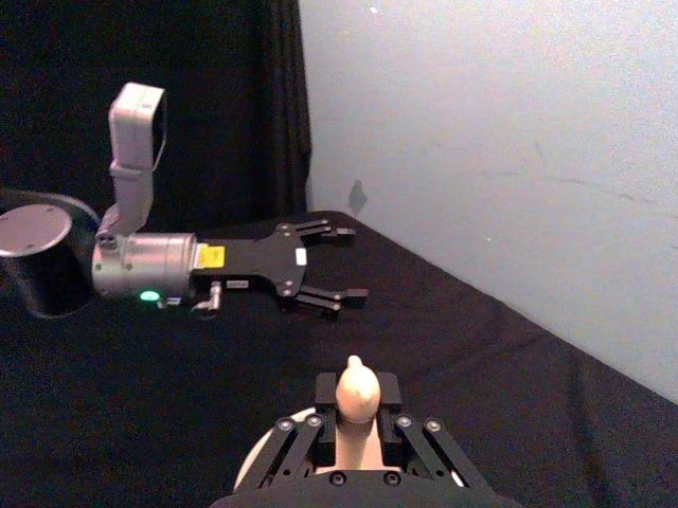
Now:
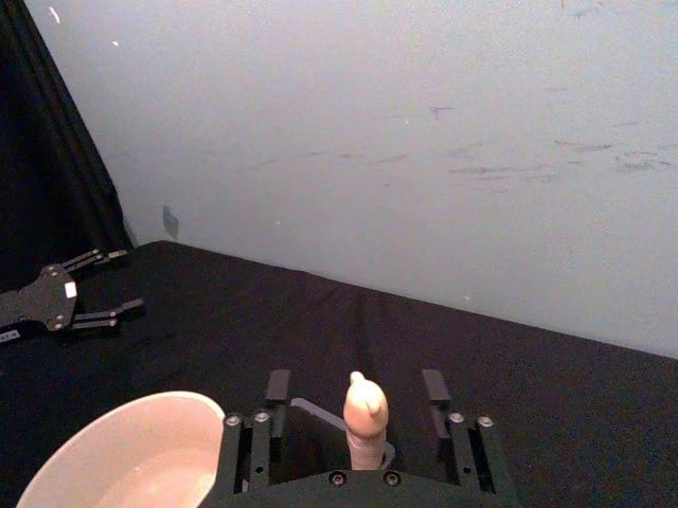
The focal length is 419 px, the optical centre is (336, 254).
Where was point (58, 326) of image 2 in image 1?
[287, 292]
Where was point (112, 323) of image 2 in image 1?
[336, 307]
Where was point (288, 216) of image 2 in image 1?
[506, 237]
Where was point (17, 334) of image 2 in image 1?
[246, 285]
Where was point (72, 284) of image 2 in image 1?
[303, 251]
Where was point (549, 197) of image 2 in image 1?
out of view
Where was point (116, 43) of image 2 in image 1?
[373, 10]
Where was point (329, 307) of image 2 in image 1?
[534, 357]
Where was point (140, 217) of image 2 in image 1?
[326, 183]
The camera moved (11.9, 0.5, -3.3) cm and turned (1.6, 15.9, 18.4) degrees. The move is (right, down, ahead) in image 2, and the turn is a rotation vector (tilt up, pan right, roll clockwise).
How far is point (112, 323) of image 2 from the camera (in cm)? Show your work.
In image 1: (336, 307)
Lens distortion: small
With the camera's turn undone = (336, 307) rotated by (-1.6, -15.9, -18.4) degrees = (238, 337)
Parallax in x = 238 - 112 = 126 px
Pixels from centre = 238 - 336 = -98 px
Depth = (focal length · move right - pixels from centre · move ahead) / parallax = (419 · 11.9 - (-98) · (-3.3)) / 126 = (4986.1 - 323.4) / 126 = 4662.7 / 126 = 37.0 cm
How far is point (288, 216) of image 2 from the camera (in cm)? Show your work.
In image 1: (506, 237)
Lens distortion: small
With the camera's turn undone = (506, 237) rotated by (-1.6, -15.9, -18.4) degrees = (372, 218)
Parallax in x = 372 - 288 = 84 px
Pixels from centre = 372 - 336 = 36 px
Depth = (focal length · move right - pixels from centre · move ahead) / parallax = (419 · 11.9 - 36 · (-3.3)) / 84 = (4986.1 - (-118.8)) / 84 = 5104.9 / 84 = 60.8 cm
